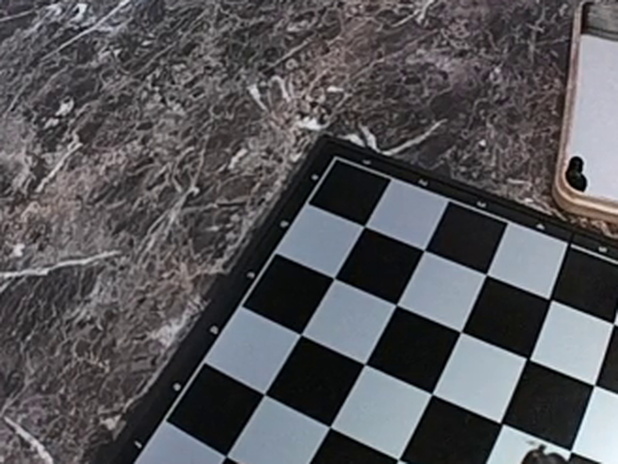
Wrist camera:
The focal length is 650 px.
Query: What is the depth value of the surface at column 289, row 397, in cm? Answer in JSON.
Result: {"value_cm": 27.1}
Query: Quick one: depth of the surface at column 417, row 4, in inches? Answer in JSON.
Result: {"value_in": 16.7}
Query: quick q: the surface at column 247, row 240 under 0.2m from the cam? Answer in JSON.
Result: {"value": false}
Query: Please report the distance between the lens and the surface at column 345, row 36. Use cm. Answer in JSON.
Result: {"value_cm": 41.2}
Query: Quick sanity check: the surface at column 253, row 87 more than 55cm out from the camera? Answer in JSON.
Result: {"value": false}
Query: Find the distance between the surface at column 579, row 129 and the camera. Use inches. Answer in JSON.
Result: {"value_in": 13.9}
